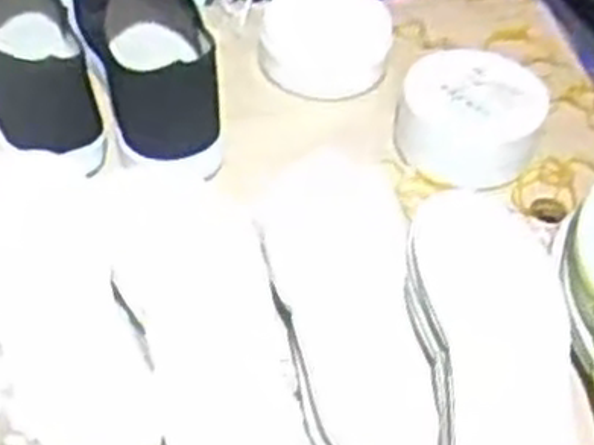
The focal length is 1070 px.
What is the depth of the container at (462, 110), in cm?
79.1
